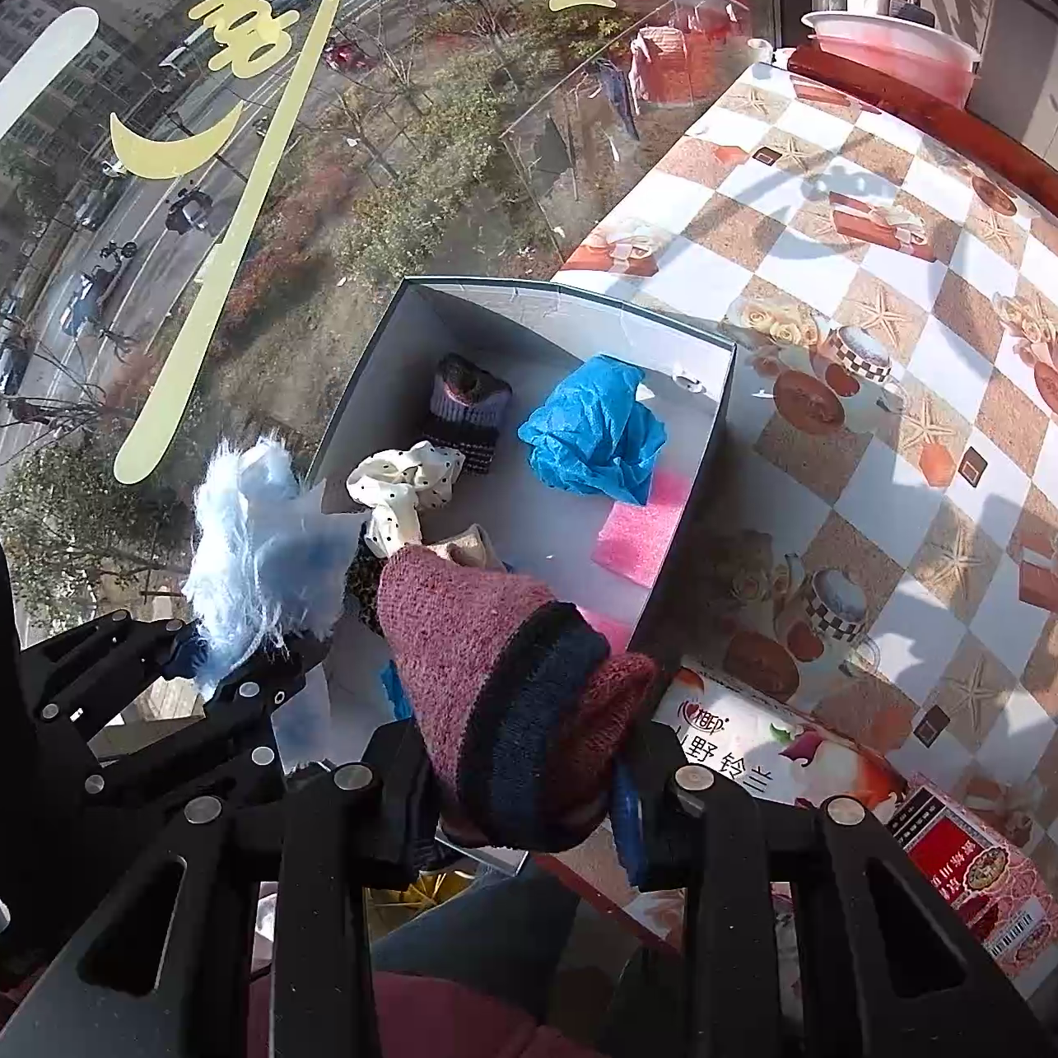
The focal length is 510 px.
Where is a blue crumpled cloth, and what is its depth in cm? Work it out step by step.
Pixel: (593, 432)
Opposite edges: (536, 408), (662, 447)
Size in the image = sqrt((662 - 536)^2 + (447 - 408)^2) = 132 px
Real size ≈ 7.5 cm
Depth = focal length * real size / size in the image = 510 * 7.5 / 132 = 29.0 cm
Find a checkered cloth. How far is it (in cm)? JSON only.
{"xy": [931, 316], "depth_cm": 26.1}
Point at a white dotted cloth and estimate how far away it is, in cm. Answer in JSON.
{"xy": [401, 490], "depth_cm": 27.3}
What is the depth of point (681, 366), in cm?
26.6
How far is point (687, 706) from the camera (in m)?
0.235
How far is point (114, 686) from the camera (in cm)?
13.2
